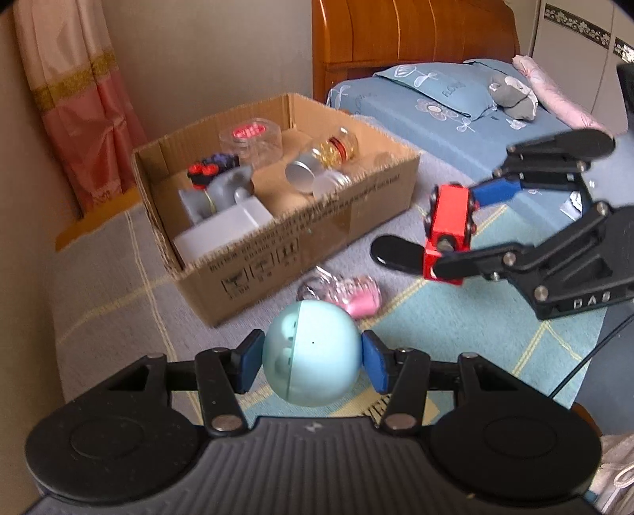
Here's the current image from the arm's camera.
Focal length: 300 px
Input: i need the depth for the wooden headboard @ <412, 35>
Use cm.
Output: 93.0 centimeters, roughly.
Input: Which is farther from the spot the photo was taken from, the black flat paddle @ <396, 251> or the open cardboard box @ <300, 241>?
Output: The black flat paddle, it's more distant.
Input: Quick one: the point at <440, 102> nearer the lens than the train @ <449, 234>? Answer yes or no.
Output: No.
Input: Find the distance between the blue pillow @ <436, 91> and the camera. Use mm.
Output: It's roughly 820 millimeters from the lens.
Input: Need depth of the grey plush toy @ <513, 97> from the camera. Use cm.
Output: It's roughly 76.2 centimeters from the lens.
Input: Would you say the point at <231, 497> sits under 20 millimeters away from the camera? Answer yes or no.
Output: No.
